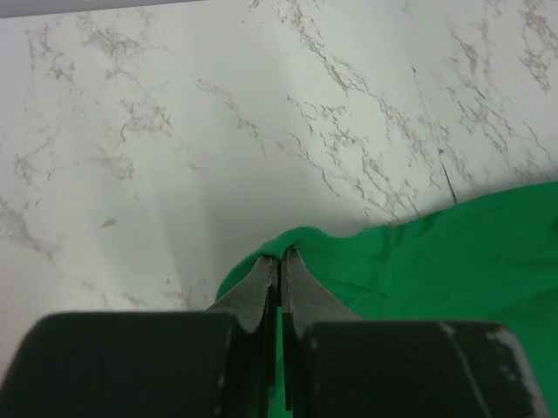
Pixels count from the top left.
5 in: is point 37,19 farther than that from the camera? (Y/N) Y.
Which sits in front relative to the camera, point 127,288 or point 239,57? point 127,288
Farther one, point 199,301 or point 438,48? point 438,48
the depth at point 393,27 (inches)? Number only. 12.9
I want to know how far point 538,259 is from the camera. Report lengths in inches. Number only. 12.1
